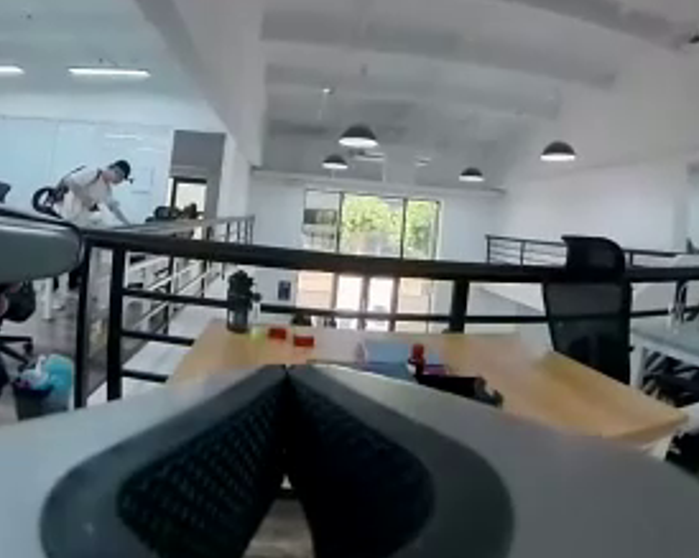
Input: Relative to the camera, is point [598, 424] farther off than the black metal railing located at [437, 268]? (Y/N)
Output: N.
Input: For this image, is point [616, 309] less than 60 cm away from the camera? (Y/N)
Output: N.
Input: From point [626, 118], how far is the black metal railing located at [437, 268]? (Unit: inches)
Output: 222.8
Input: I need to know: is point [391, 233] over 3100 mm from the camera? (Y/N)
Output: Y.
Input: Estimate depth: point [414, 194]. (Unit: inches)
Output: 273.6
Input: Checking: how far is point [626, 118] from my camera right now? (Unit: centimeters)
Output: 504.0
